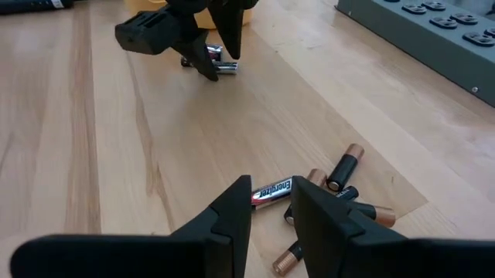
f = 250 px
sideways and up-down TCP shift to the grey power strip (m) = 0.233 right, 0.070 up
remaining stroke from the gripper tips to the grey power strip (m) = 0.242
